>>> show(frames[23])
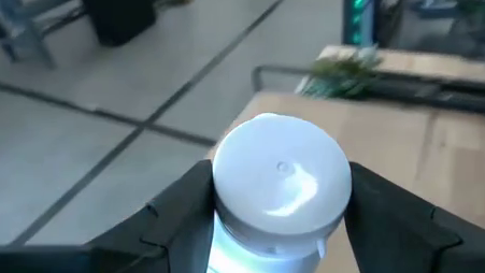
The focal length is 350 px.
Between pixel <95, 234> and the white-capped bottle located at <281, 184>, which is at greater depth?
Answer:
pixel <95, 234>
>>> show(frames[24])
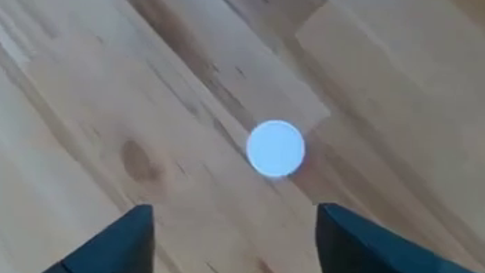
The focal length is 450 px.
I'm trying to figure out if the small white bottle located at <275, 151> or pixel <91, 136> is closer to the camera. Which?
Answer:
the small white bottle located at <275, 151>
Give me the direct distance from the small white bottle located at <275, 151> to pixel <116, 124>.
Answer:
0.13 metres
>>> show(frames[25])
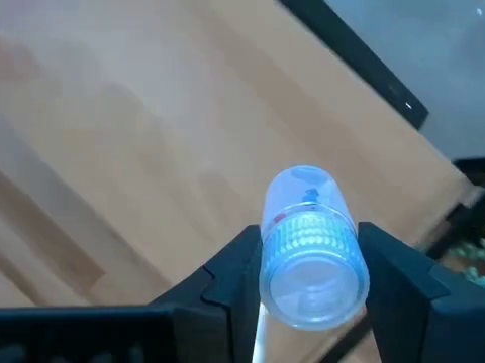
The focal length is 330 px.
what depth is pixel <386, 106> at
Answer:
0.21 metres
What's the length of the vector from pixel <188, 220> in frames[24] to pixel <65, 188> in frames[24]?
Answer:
0.09 metres
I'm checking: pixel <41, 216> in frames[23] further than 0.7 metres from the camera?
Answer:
yes
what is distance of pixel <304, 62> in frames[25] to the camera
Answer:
0.22 metres
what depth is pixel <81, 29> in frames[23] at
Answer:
3.77 metres
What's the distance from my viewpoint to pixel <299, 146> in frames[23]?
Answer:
0.09 metres
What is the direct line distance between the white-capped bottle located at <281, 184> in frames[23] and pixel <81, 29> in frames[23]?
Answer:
4.25 metres
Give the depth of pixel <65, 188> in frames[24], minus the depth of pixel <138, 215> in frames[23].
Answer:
0.22 metres
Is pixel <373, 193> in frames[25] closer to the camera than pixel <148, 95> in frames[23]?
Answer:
yes
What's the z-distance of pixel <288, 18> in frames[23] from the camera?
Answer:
3.14 metres
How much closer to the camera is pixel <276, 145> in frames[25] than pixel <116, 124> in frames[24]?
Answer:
0.06 metres
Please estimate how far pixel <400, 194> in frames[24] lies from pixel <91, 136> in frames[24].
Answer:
0.19 metres
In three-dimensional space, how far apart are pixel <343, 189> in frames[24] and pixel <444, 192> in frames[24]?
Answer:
0.05 metres
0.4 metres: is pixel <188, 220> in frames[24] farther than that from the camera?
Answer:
no
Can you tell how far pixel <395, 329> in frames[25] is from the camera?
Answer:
0.07 metres
